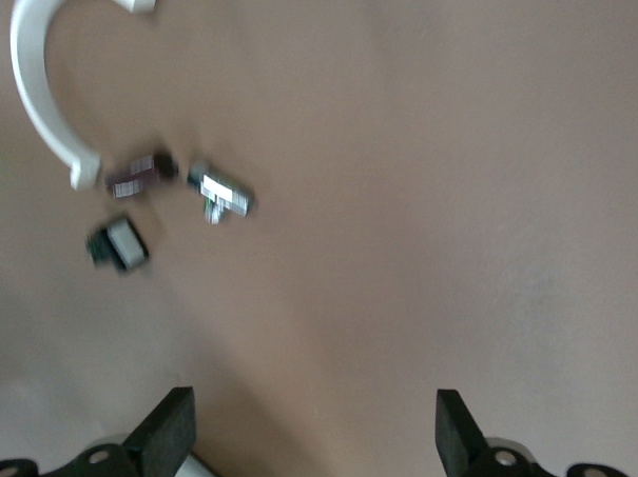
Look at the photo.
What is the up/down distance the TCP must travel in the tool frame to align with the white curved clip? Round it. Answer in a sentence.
In the end effector's frame, the white curved clip's up/down displacement from the approach line is 17 centimetres up.
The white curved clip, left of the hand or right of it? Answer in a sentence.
Compared with the jaws, the white curved clip is off to the left.
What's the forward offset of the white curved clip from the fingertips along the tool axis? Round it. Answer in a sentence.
Along the gripper's pointing direction, the white curved clip lies ahead of the fingertips by 22 centimetres.
